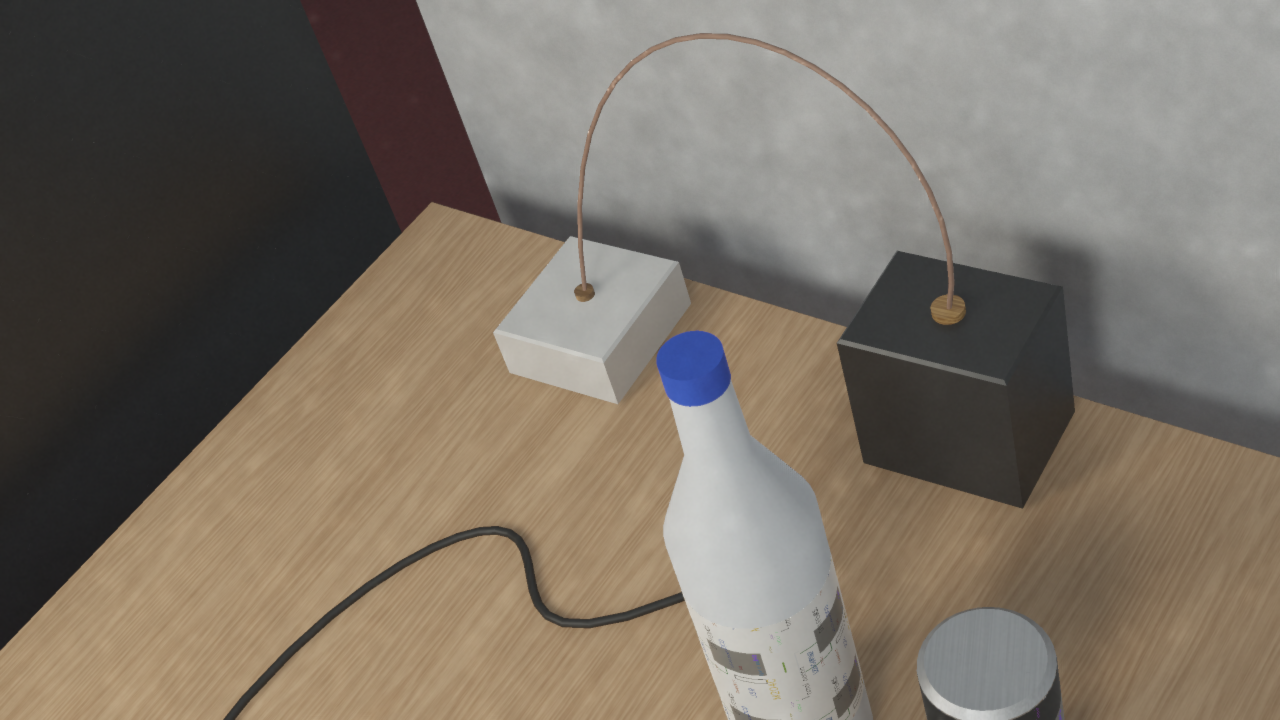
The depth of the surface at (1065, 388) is one hundred eight centimetres.
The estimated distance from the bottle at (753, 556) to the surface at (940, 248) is forty-three centimetres.
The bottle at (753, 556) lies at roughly eighty-four centimetres from the camera.
